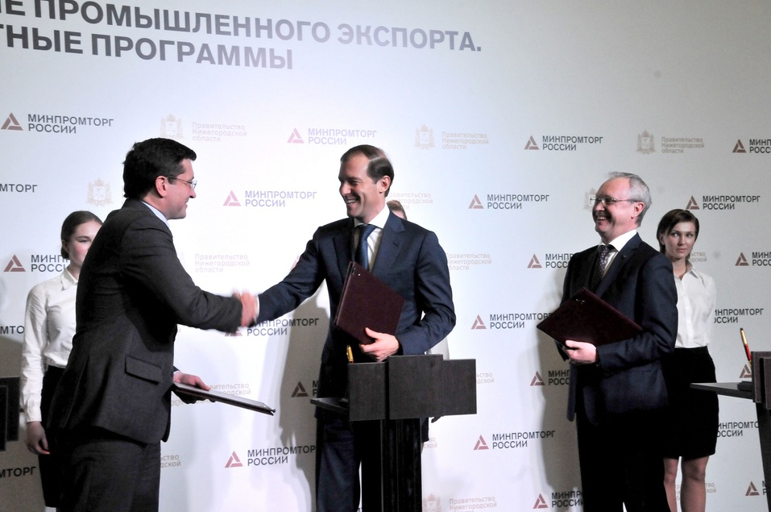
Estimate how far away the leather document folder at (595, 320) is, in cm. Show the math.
Opposite edges: (537, 325), (641, 330)
Real size ≈ 37.8 cm
Apparent size = √((641 − 537)² + (330 − 325)²) = 104 px
Focal length ≈ 1110 px
Distance = focal length × real size ÷ apparent size = 1110 × 37.8 ÷ 104 = 403.4 cm
